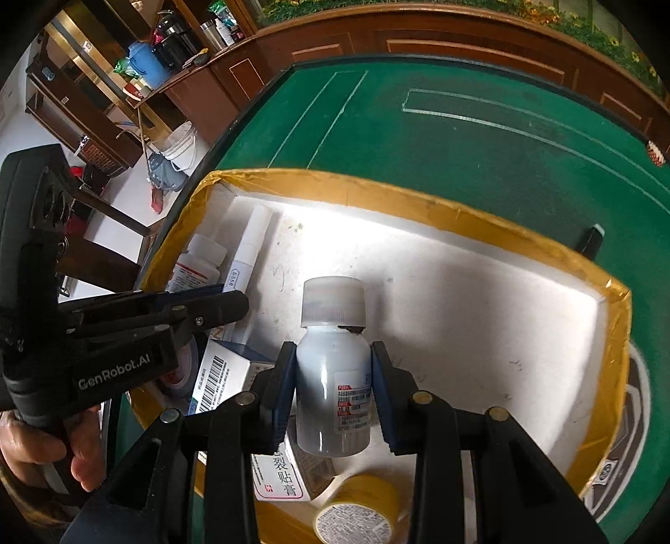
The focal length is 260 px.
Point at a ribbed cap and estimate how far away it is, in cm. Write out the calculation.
Location: (333, 303)
Edges: (302, 301), (364, 301)
Size in pixels = 364 - 302 = 62 px
Actual size ≈ 2.7 cm
Distance = focal length · actual size / size in pixels = 260 · 2.7 / 62 = 11.3 cm
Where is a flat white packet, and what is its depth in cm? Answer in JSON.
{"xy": [281, 481], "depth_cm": 9.3}
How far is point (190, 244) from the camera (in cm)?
17.0
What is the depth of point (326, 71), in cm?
27.7
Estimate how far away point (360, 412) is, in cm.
9.6
